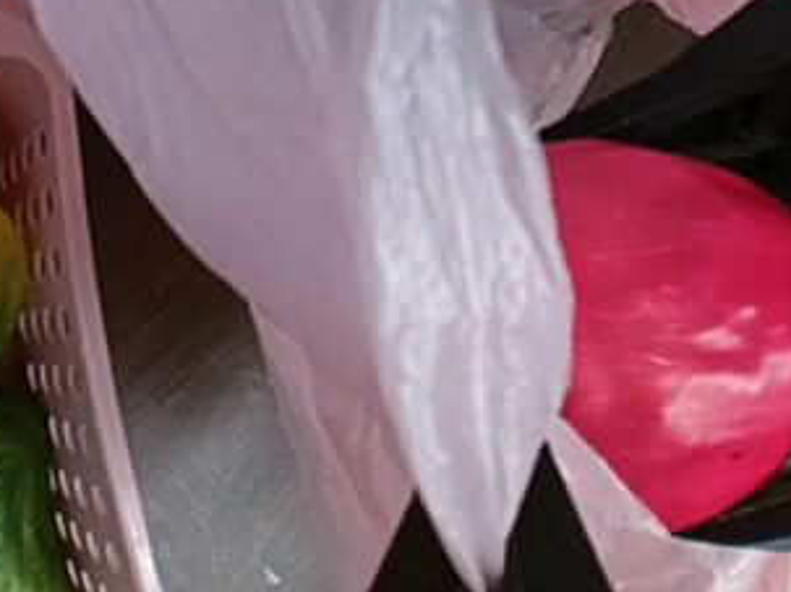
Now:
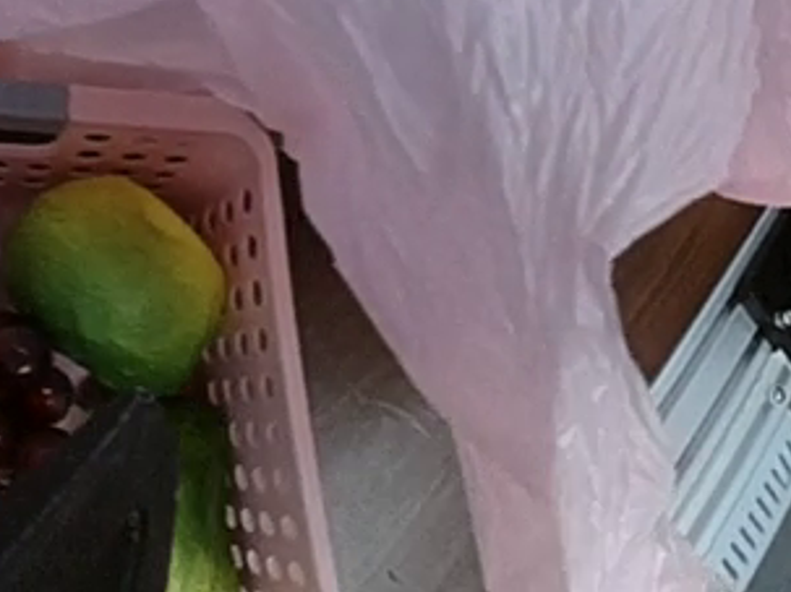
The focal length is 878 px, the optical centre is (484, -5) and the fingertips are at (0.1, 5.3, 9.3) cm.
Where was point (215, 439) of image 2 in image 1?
[30, 441]
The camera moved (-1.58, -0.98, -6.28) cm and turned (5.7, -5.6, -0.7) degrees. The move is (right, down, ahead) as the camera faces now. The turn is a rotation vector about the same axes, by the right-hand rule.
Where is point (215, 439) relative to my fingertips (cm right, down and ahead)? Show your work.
In image 1: (30, 441)
Lens distortion: too large to triangulate
Estimated depth ≈ 25.0 cm
Right of the camera ≈ -8.7 cm
Down from the camera ≈ 14.4 cm
Offset = (right, down, depth) - fingertips = (-8.7, 14.4, 25.0) - (0.1, 5.3, 9.3) = (-8.8, 9.1, 15.7) cm
Between the fingers? no
